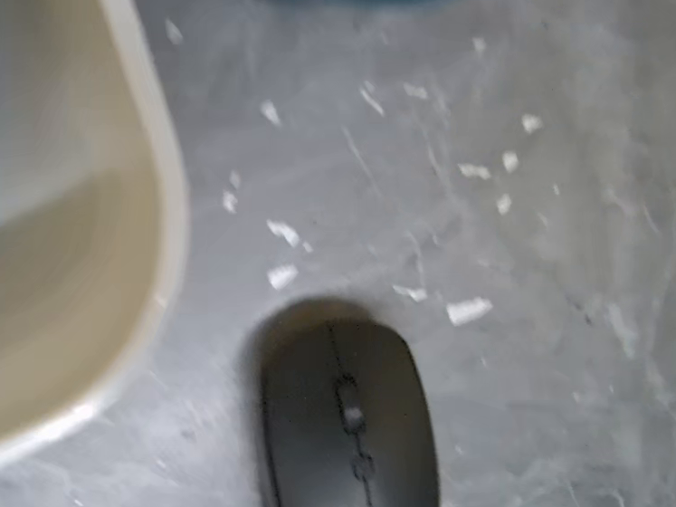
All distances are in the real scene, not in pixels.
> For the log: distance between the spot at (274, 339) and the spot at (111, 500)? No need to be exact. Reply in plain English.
The distance is about 79 mm.
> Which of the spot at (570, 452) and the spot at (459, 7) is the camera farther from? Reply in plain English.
The spot at (570, 452) lies farther out.
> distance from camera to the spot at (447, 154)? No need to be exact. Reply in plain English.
224 mm.
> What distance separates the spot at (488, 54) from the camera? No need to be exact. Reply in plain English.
Close to 224 mm.
